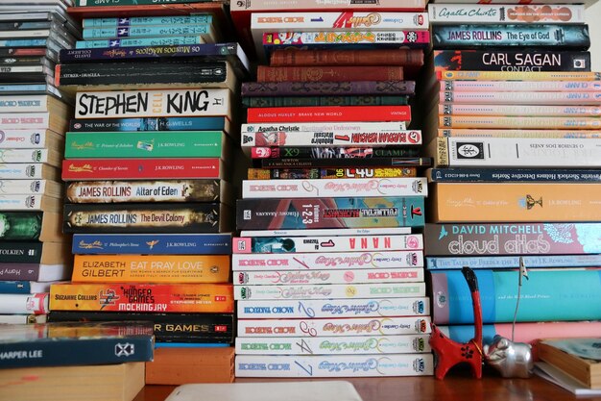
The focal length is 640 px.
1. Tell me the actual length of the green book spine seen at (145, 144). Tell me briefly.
Maybe 17.6 centimetres.
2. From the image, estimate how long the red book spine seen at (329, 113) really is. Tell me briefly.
I make the red book spine seen at (329, 113) about 18.0 centimetres.
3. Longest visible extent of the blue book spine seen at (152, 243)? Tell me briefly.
It measures roughly 17.6 centimetres.
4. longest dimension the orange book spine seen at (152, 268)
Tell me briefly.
17.3 centimetres or so.
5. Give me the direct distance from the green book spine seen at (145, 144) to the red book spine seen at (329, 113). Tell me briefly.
Straight line: 21.1 centimetres.
